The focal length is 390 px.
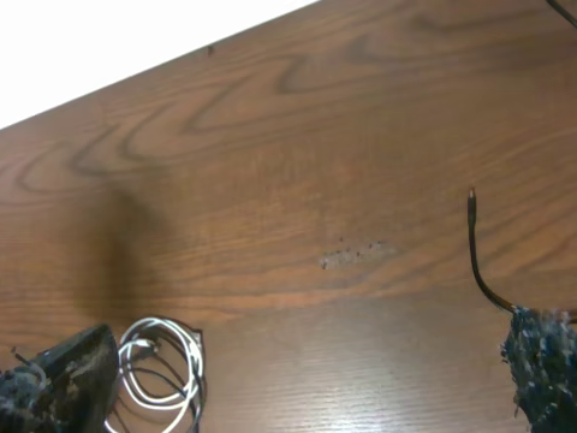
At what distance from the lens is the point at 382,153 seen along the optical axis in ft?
1.364

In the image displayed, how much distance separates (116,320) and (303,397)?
266 mm

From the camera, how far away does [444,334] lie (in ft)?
1.216

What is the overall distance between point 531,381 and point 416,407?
0.330 meters

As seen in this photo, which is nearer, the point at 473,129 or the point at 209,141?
the point at 473,129

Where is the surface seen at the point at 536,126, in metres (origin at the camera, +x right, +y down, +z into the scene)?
(0.239, -0.086, 0.365)

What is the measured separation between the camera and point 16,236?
602mm

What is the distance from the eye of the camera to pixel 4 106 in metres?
0.592

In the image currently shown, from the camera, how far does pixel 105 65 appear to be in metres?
0.533

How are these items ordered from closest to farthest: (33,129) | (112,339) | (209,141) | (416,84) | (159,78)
1. (112,339)
2. (416,84)
3. (209,141)
4. (159,78)
5. (33,129)

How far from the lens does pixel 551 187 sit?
1.161 ft

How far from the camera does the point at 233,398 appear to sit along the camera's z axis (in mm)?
440

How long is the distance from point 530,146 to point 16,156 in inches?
28.12

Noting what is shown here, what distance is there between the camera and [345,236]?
41.8 centimetres

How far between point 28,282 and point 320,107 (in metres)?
0.491

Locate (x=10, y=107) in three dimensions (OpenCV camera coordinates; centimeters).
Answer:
(-42.2, -16.5, 59.8)

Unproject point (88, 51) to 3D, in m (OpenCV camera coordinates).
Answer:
(-0.254, -0.210, 0.500)

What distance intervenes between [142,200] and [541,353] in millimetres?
511

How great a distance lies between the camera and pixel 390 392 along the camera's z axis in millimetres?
382

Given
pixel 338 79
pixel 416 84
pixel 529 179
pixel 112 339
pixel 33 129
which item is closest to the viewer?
pixel 112 339

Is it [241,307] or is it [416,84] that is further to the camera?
[241,307]

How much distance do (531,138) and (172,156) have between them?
414mm

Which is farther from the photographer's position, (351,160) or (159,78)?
(159,78)
